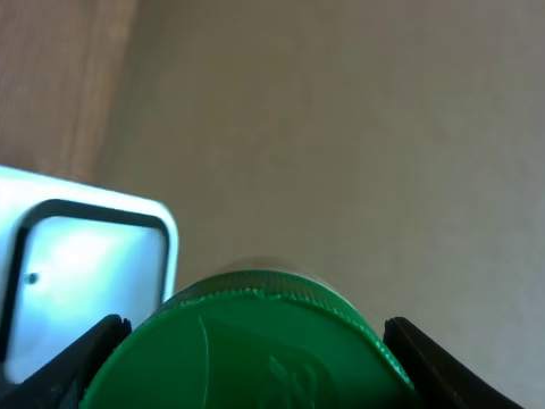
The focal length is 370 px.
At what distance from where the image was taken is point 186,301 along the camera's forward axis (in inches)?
2.48

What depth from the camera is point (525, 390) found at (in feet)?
0.74

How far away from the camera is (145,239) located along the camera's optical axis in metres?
0.18

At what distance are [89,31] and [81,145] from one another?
3.19 inches

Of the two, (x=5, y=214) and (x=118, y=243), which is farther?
(x=118, y=243)

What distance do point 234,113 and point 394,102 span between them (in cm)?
12.8

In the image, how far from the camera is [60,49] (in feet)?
0.75

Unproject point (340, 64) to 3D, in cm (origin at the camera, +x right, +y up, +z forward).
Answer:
(5.7, 11.7, 30.8)

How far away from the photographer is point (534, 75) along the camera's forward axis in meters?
0.29

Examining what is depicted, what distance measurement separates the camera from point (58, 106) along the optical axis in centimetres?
23.2

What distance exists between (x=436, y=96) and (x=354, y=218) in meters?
0.12

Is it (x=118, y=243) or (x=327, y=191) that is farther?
(x=327, y=191)

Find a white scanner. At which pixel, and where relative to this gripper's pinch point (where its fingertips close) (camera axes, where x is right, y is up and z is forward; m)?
[76,273], offset (-0.076, 0.007, 0.049)

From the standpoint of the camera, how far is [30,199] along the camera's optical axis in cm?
12.6

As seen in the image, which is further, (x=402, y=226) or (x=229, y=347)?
(x=402, y=226)

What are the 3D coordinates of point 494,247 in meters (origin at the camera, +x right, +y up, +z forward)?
(0.152, -0.029, 0.254)

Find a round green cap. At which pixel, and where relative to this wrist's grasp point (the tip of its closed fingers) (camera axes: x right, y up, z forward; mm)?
(245, 340), offset (-3, 11, -33)

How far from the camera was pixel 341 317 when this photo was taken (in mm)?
62

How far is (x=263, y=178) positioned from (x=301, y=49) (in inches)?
4.82
